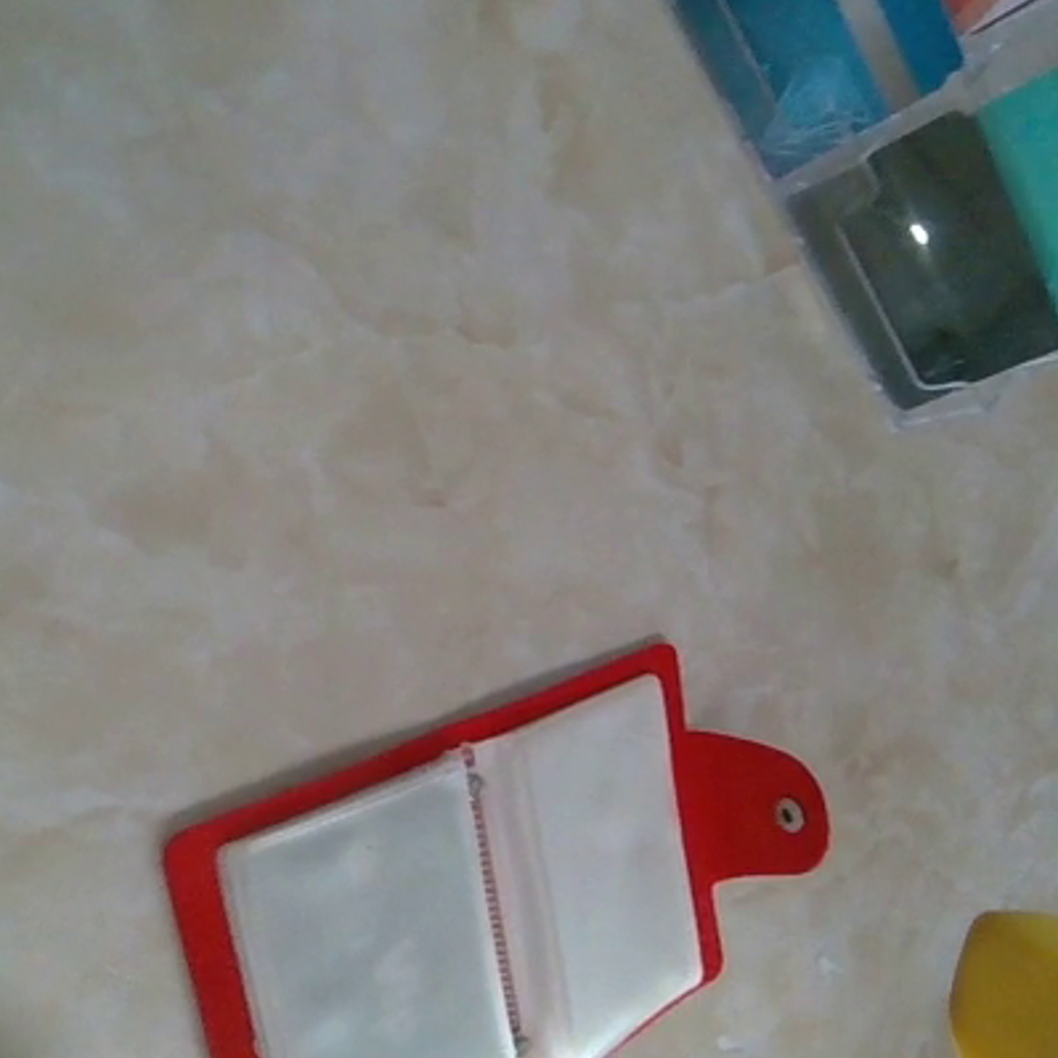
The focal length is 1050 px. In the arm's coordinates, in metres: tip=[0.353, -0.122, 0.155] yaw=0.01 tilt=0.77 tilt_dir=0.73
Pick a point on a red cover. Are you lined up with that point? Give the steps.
Red cover: pixel (751, 810)
Going straight down, the gripper lands at: (20, 764)
Error right in the picture: about 0.196 m
Error up in the picture: about -0.027 m
Picture right, in the arm's axes = (cos(yaw), sin(yaw)) = (cos(0.01), sin(0.01)) = (1.000, 0.010)
Picture up, in the arm's axes = (-sin(yaw), cos(yaw)) = (-0.010, 1.000)
Move = error right * picture right + error up * picture up = 0.196 * (1.000, 0.010) + (-0.027) * (-0.010, 1.000) = (0.196, -0.025) m
Target = tip + move = (0.353, -0.122) + (0.196, -0.025) = (0.549, -0.147) m
Length of the move = sqrt(0.196^2 + (-0.025)^2) = 0.198 m
Lined up (within 0.02 m)? 0.198 >= 0.02, so no
